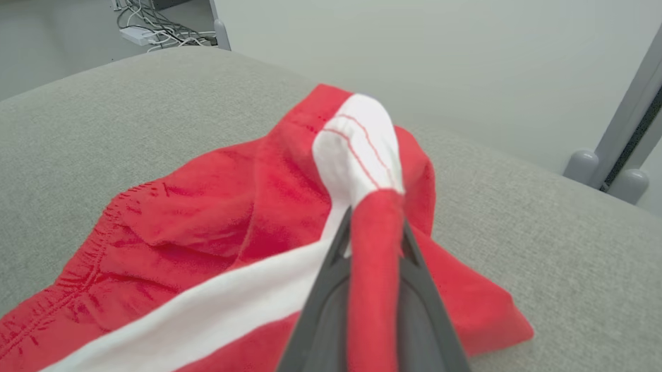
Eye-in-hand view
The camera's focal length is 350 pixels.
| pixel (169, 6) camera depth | 1993mm |
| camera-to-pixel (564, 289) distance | 179mm |
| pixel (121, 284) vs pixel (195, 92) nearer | pixel (121, 284) |
